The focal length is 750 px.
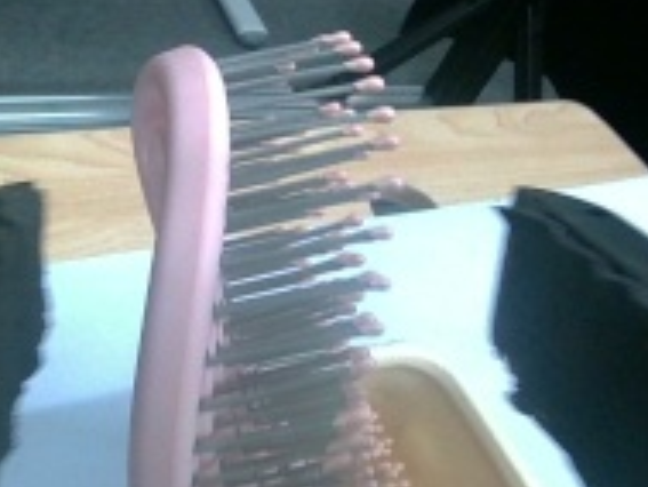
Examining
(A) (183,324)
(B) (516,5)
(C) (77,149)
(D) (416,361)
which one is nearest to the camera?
(A) (183,324)

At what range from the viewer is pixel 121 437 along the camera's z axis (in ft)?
0.897

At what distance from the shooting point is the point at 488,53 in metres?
1.546

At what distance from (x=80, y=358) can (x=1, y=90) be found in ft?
3.468

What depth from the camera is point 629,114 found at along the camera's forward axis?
1333mm

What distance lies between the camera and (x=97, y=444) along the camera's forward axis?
0.267 metres

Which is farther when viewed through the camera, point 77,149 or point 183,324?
point 77,149

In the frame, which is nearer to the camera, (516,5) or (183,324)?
(183,324)

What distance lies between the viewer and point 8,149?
1.177ft

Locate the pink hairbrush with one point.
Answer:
(231, 368)

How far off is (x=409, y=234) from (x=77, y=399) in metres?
0.206

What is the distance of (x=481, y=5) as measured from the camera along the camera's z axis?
145.3cm

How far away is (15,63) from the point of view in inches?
48.84

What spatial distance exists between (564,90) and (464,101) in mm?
237

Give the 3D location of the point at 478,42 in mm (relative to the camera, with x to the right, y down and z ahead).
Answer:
(298, -399, 1527)

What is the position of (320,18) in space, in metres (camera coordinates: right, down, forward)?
(-0.012, -0.517, 1.715)

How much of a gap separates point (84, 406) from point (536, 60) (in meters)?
1.375

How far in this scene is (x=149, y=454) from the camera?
78 mm
